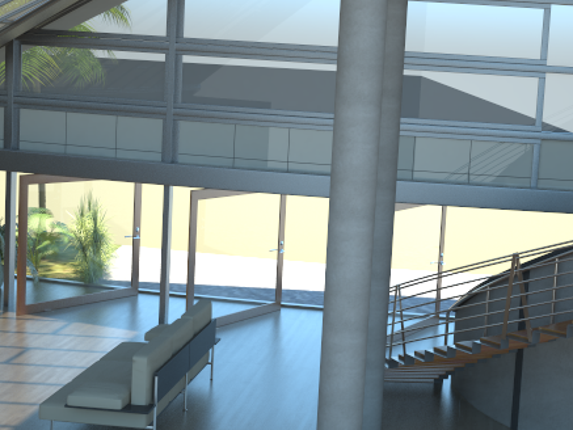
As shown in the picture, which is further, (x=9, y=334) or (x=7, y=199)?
(x=7, y=199)

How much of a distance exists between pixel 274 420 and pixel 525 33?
20.5 feet

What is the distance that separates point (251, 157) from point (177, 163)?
1001 mm

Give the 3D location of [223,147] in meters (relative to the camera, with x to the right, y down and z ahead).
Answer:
(-0.85, -0.92, 15.97)

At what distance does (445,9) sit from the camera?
15198mm

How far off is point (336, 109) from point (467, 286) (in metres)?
11.3

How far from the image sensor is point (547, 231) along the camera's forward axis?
2783 cm

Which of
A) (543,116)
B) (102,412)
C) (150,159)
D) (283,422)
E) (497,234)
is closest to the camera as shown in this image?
(102,412)

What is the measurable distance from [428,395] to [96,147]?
19.8 feet

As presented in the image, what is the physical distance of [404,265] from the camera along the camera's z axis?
631 inches

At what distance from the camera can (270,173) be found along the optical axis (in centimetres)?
1557

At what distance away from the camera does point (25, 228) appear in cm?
1649

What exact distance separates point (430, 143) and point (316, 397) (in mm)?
4086

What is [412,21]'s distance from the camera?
15276 mm

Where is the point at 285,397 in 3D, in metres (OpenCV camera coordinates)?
(-0.01, 2.06, 13.15)

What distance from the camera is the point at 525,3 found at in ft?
49.4

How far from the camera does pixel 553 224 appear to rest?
29.1 meters

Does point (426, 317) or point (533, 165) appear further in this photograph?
point (426, 317)

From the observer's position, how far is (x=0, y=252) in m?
18.5

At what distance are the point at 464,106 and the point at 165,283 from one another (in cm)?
480

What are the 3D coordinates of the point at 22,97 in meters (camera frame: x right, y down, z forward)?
(-3.68, -1.65, 16.68)

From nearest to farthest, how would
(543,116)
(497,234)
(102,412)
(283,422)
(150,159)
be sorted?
1. (102,412)
2. (283,422)
3. (543,116)
4. (150,159)
5. (497,234)
